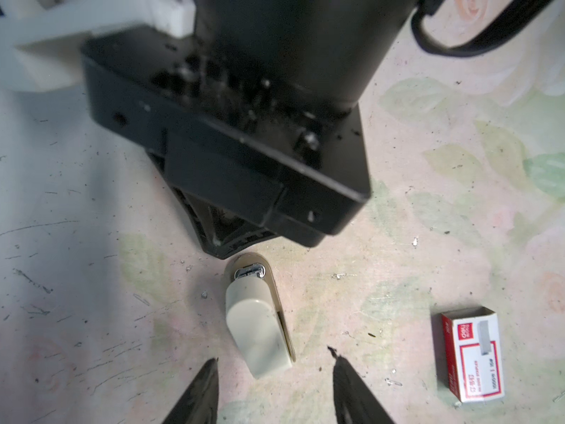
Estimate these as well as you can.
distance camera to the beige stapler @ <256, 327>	4.5 in.
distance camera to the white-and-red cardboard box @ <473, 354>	5.9 in.
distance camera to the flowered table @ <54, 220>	5.9 in.
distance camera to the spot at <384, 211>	6.5 in.
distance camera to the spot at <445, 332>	6.3 in.
